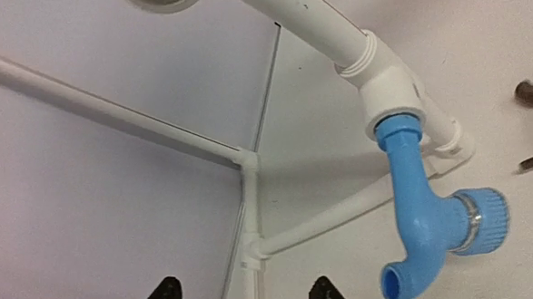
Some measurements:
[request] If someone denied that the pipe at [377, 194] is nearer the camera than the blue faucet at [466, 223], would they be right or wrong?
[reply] Right.
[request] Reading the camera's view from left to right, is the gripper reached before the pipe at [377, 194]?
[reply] Yes.
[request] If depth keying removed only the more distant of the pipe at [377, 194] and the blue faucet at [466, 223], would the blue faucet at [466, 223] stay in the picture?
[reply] Yes.
